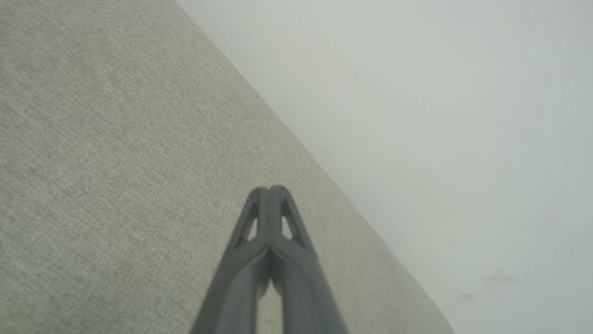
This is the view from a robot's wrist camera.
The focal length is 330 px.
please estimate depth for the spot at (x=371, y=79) 60.0 centimetres
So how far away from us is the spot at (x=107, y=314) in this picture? 15.4 centimetres
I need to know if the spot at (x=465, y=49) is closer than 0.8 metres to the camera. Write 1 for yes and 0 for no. 1
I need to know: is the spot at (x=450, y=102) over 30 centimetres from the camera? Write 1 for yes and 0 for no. 1
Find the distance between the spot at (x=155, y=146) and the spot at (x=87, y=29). 9.9 centimetres
